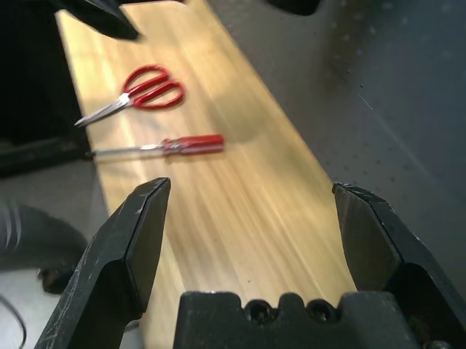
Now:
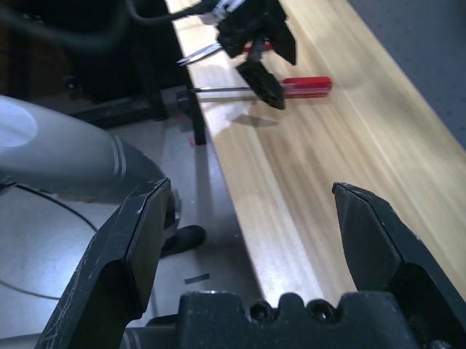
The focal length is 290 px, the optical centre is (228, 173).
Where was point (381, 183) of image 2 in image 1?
[268, 234]
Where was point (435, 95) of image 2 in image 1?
[315, 147]
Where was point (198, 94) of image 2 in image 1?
[95, 157]
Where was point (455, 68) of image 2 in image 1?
[324, 127]
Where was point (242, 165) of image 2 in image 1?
hidden
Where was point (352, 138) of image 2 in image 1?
[243, 192]
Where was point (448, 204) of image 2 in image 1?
[327, 249]
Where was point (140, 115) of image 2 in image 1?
[69, 156]
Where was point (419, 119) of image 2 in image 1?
[304, 169]
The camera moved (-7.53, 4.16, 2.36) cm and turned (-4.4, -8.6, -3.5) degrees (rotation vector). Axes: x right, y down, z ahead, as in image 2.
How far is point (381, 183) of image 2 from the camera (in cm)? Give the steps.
Same point in image 1: (268, 234)
Lens distortion: small
With the camera's turn undone = (268, 234) rotated by (4.4, 8.6, 3.5) degrees = (310, 216)
Shift in x = 310 - 381 = -71 px
Pixels from centre = 310 - 228 = 82 px
Depth = (focal length * move right - pixels from centre * move ahead) / shift = (290 * (-7.53) - 82 * 2.36) / (-71) = (-2183.7 - 193.52) / (-71) = -2377.22 / (-71) = 33.5 cm
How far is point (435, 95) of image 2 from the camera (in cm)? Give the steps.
Same point in image 1: (315, 147)
Lens distortion: small
With the camera's turn undone = (315, 147) rotated by (4.4, 8.6, 3.5) degrees = (368, 129)
Shift in x = 368 - 435 = -67 px
Pixels from centre = 368 - 228 = 140 px
Depth = (focal length * move right - pixels from centre * move ahead) / shift = (290 * (-7.53) - 140 * 2.36) / (-67) = (-2183.7 - 330.4) / (-67) = -2514.1 / (-67) = 37.5 cm
